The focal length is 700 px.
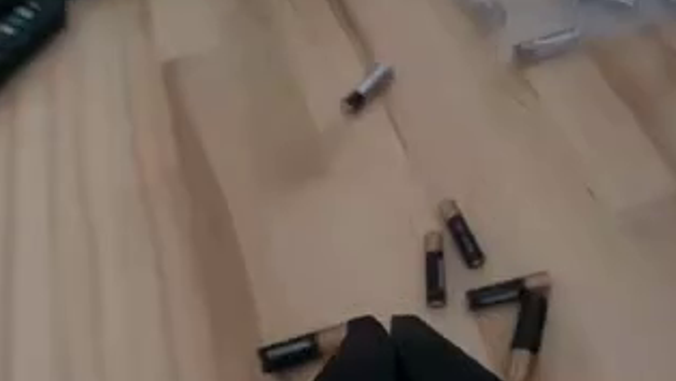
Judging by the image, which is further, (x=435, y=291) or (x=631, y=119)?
(x=631, y=119)

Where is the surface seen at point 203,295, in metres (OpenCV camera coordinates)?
(-0.077, 0.060, 0.390)

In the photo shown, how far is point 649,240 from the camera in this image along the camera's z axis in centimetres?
37.2

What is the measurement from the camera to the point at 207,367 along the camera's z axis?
0.364m

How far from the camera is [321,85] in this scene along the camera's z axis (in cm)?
47.8

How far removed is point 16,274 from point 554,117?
344 mm

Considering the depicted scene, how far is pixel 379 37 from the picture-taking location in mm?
498

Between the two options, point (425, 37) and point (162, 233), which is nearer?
point (162, 233)

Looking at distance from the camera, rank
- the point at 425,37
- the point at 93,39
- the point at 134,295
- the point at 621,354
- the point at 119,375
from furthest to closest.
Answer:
the point at 93,39
the point at 425,37
the point at 134,295
the point at 119,375
the point at 621,354

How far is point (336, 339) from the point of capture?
356 millimetres

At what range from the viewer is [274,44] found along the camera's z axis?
51.1cm

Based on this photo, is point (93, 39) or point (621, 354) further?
point (93, 39)

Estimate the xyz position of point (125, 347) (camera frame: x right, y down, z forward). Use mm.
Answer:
(-118, 87, 377)

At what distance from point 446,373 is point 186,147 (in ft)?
1.306

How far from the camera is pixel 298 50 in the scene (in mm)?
502

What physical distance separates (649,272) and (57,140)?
38.6cm

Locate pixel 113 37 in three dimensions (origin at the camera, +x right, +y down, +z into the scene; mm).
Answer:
(-176, -119, 544)

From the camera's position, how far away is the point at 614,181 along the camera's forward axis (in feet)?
1.303

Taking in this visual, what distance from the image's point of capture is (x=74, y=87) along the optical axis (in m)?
0.517

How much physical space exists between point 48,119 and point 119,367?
0.216m

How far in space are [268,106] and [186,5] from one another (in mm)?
140

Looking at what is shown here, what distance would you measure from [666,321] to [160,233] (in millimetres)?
283

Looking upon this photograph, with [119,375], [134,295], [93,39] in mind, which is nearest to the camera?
[119,375]
